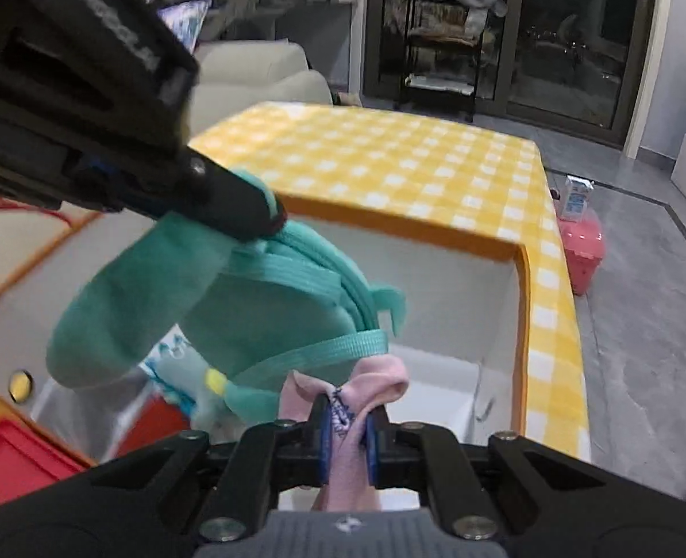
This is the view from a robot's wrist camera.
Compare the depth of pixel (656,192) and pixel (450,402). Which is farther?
pixel (656,192)
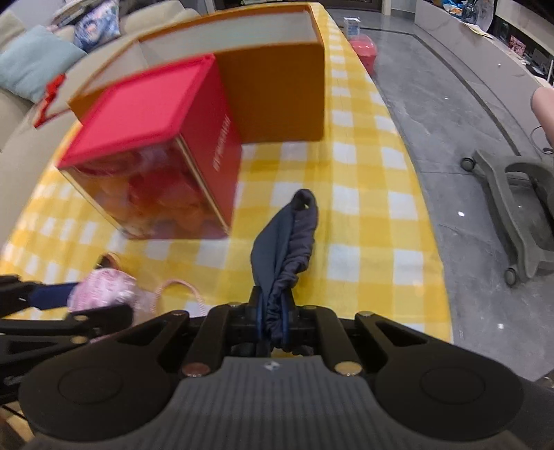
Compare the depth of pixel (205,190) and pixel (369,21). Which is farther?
pixel (369,21)
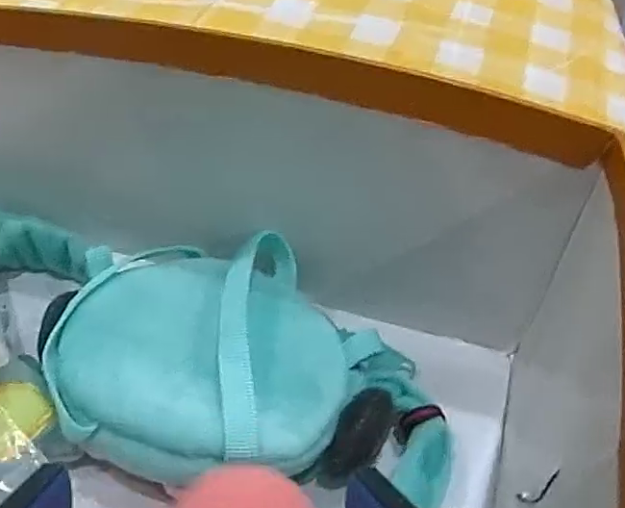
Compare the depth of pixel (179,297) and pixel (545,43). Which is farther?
pixel (545,43)
